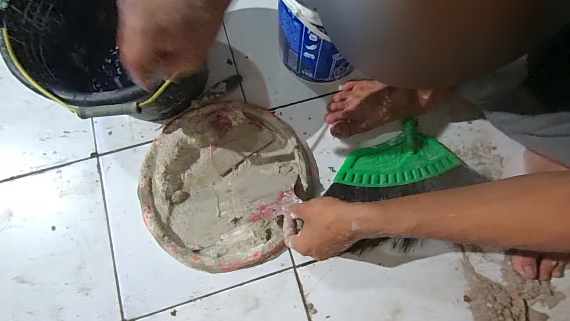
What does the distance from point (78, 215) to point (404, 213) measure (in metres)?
0.545

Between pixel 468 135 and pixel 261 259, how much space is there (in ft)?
1.547

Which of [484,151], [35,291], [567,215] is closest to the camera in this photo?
[567,215]

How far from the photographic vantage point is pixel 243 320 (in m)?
0.471

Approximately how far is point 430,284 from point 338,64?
0.427 m

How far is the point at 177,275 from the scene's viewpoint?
0.484 metres

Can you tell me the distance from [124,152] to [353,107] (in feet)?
1.472

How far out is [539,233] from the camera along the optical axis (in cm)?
27.3

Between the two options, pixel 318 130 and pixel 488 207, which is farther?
pixel 318 130

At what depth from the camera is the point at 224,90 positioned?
0.542 meters

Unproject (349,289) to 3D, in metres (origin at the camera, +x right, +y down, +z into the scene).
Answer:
(0.112, 0.223, 0.485)

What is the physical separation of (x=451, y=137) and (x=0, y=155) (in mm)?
875

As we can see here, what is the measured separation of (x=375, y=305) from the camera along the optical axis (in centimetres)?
48.2

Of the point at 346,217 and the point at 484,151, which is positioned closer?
the point at 346,217

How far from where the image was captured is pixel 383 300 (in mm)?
485

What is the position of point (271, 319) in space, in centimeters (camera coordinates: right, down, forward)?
(-2.4, 26.8, 47.2)

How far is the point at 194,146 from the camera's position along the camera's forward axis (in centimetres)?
52.6

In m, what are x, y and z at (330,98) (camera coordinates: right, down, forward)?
(0.092, -0.126, 0.568)

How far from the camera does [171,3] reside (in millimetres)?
263

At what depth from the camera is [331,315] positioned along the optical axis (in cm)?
47.3

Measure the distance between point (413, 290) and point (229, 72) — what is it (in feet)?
1.750

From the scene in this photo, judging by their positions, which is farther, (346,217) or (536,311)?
(536,311)

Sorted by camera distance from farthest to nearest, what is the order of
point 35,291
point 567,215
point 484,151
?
point 484,151, point 35,291, point 567,215
